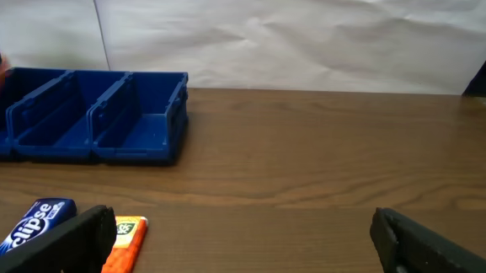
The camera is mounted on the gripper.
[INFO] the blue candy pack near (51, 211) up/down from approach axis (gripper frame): 131 millimetres down
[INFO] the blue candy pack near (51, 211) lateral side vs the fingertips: left
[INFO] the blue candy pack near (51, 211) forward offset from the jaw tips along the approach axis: 122 millimetres
